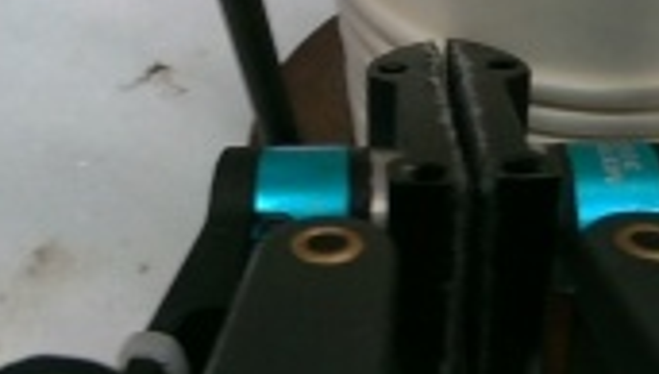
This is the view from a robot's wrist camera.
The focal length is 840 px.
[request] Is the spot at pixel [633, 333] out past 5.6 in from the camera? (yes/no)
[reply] no
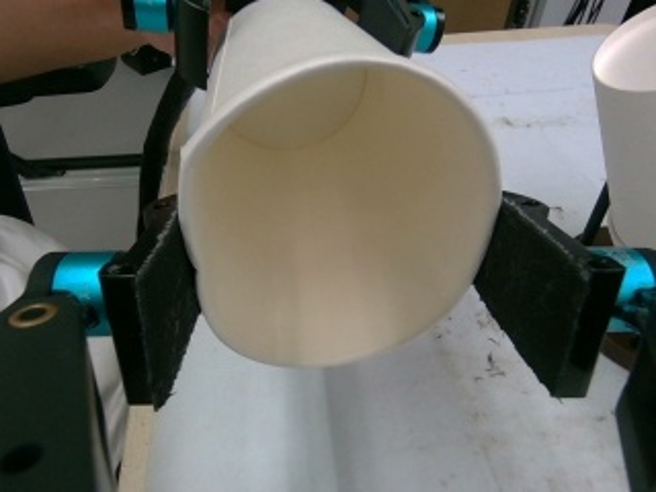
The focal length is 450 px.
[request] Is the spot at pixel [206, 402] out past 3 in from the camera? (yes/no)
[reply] yes
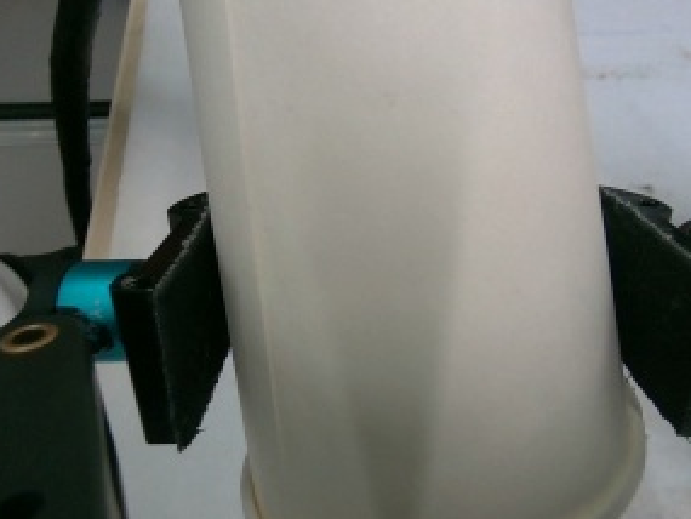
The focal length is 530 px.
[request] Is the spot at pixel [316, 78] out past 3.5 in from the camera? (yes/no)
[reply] no
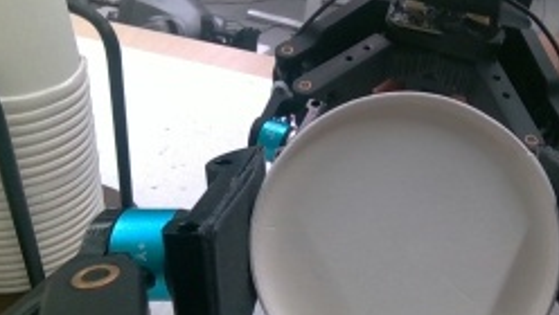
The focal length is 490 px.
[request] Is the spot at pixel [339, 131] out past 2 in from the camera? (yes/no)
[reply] yes
